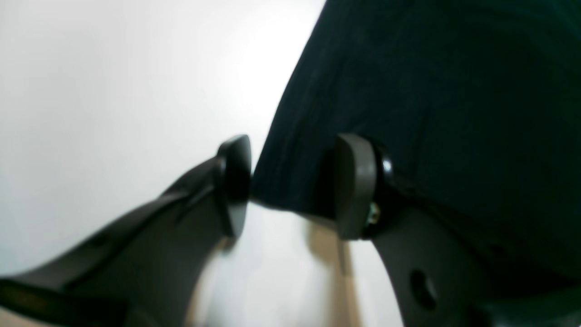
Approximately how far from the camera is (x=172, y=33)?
0.402 ft

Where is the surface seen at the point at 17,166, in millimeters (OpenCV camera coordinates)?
(-128, 0, 111)

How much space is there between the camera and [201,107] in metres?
0.12

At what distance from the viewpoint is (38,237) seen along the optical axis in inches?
4.31

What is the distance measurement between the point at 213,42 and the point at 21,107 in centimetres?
9.4

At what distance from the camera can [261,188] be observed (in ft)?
0.40

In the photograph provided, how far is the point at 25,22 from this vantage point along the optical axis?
0.12m

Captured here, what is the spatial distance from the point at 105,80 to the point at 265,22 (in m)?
0.08

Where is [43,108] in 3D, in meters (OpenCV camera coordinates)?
(-0.119, -0.027, 0.114)

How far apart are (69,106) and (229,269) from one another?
10.9cm

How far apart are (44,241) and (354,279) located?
0.481 ft

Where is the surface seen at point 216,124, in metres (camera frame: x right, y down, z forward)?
(-0.039, -0.021, 0.122)

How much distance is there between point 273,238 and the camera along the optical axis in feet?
0.40

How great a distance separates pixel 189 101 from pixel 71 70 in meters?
0.06

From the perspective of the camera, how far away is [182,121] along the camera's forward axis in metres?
0.12

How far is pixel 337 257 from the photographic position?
126 millimetres

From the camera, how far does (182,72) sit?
0.12 meters

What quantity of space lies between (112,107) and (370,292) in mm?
156
